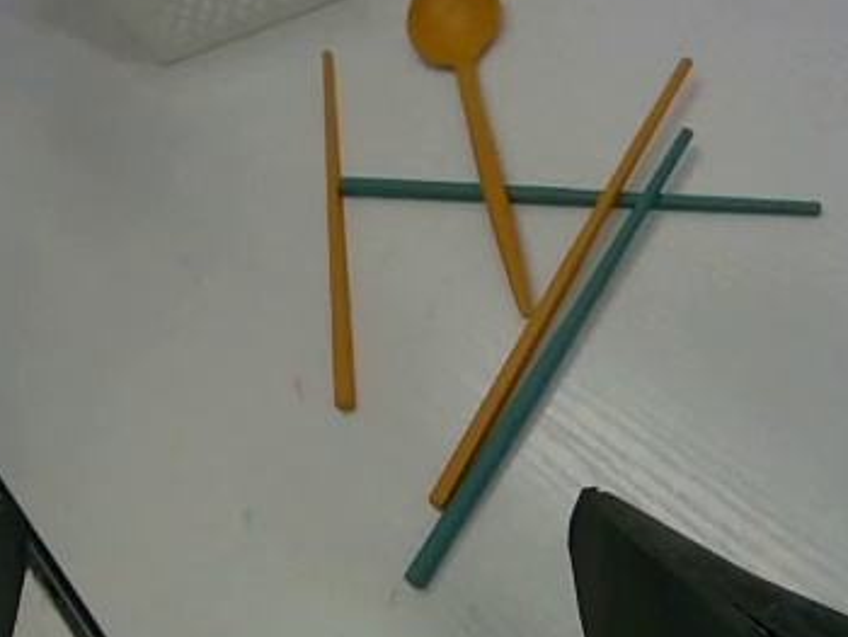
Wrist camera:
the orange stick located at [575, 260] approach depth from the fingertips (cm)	17
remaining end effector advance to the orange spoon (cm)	31
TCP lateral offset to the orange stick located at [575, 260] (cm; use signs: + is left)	-9
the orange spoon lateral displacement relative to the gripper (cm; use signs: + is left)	-6
